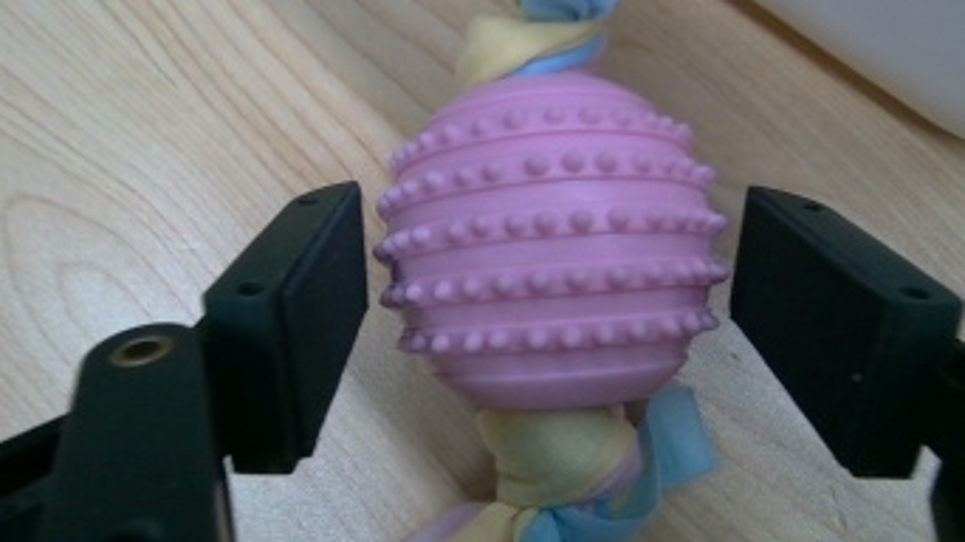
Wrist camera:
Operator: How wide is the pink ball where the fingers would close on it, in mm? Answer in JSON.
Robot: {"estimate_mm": 43}
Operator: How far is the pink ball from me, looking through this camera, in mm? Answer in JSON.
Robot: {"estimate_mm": 72}
